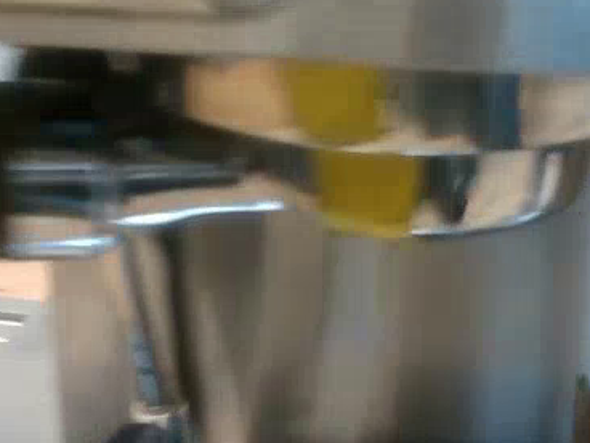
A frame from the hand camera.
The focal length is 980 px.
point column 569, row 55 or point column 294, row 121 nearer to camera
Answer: point column 569, row 55
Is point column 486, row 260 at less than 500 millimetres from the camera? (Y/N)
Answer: Y
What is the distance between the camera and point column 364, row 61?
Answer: about 95 millimetres
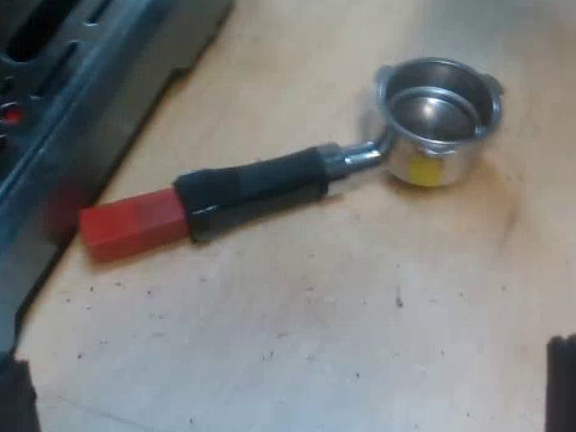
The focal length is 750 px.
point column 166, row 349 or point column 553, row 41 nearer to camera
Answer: point column 166, row 349
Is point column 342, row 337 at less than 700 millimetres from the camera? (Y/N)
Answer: Y
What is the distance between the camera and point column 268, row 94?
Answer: about 412 millimetres
